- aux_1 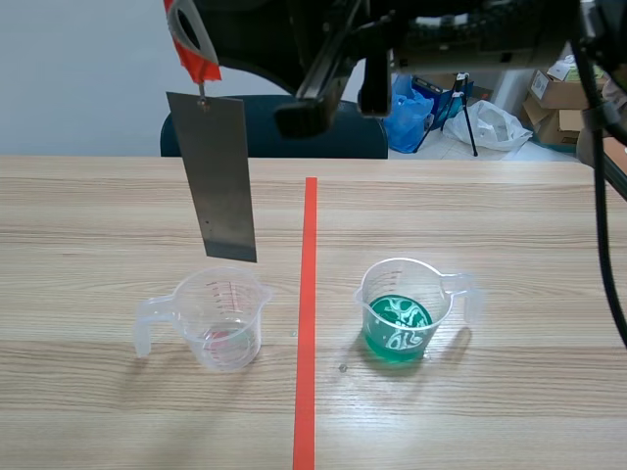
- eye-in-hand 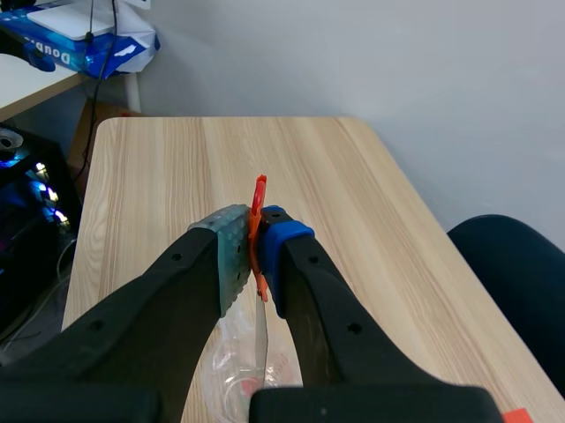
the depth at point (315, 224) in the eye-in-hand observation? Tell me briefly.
I'd say 578 mm.
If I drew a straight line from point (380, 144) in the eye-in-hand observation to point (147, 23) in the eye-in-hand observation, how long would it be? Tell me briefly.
648 mm or so.
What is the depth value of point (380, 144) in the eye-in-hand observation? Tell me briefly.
773 mm, roughly.
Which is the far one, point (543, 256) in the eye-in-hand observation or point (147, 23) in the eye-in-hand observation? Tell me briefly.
Point (147, 23) in the eye-in-hand observation is the farther one.
